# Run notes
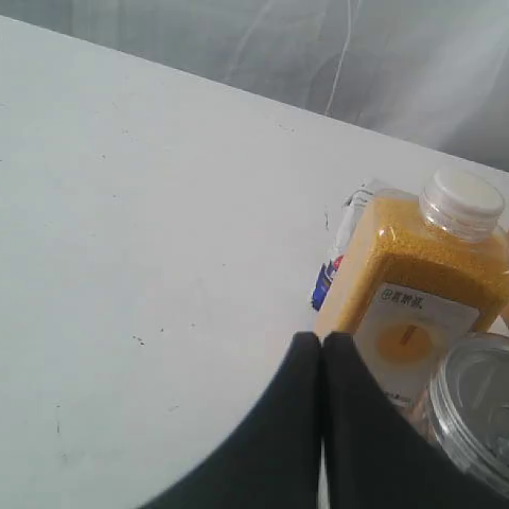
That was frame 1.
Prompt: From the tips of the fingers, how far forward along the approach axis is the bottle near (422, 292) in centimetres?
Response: 13.7 centimetres

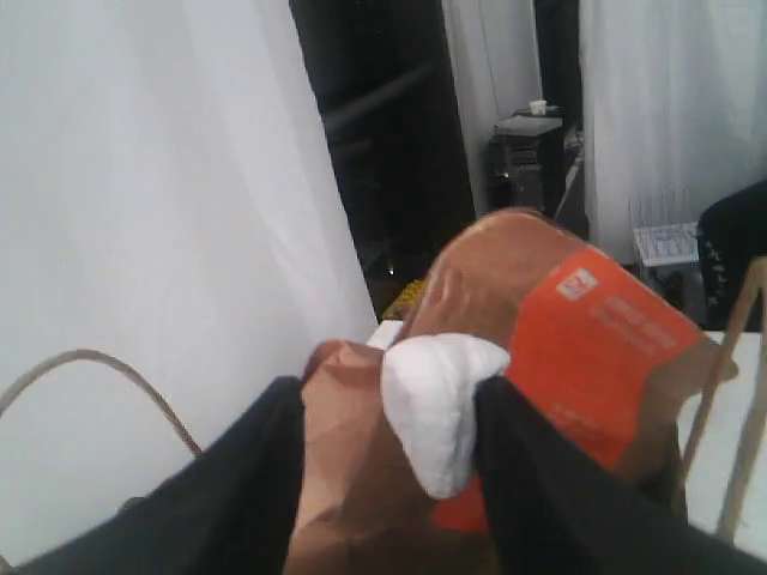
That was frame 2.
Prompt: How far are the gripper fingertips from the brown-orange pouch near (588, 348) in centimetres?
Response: 7.0 centimetres

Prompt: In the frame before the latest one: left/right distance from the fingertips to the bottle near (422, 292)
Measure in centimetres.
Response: 5.3 centimetres right

